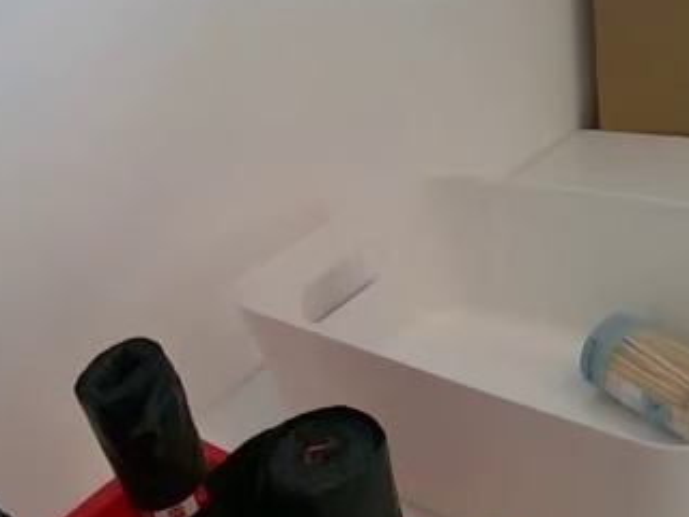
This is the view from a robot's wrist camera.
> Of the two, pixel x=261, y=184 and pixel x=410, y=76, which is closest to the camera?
pixel x=261, y=184
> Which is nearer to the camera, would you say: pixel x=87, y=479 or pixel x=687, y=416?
pixel x=687, y=416
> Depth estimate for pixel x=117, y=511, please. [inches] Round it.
~18 inches
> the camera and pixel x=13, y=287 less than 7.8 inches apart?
no
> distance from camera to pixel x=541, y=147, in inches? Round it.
~36 inches
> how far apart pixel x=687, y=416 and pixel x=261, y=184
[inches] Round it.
~13 inches
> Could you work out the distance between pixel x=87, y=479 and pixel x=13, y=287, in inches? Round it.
~6 inches
